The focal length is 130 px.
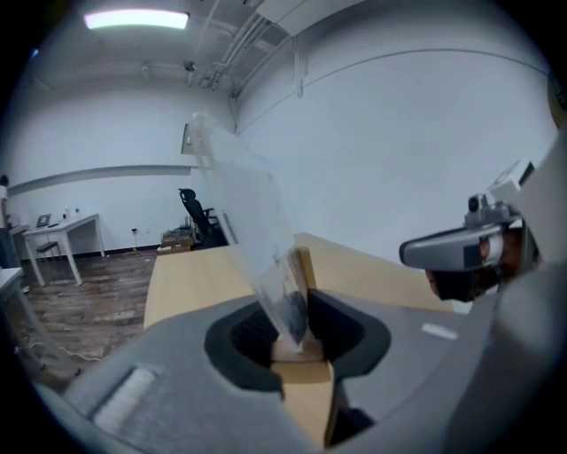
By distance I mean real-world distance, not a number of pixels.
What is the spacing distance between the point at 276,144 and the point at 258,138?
1.475ft

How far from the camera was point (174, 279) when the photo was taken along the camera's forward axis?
36.3 centimetres

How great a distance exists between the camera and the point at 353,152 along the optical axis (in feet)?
2.45

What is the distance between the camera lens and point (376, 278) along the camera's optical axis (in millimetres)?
472

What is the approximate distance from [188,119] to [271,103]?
1496 millimetres

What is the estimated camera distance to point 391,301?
335mm

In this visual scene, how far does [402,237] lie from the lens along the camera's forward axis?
1.941ft

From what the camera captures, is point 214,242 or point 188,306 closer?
point 188,306

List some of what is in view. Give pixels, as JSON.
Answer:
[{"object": "clear plastic panel", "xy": [252, 222]}]

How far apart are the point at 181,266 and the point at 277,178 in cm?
112.5

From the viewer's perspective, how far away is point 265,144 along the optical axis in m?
1.43

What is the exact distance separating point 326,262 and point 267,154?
1.35 m

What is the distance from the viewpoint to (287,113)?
1.12m

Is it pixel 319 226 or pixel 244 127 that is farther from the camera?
pixel 244 127

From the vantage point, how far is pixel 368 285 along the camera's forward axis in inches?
16.87

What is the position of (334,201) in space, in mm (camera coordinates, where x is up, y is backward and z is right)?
(166, -890, 326)

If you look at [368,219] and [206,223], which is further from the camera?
[206,223]

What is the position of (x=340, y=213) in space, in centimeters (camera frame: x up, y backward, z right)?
(8.4, -86.5, 35.9)
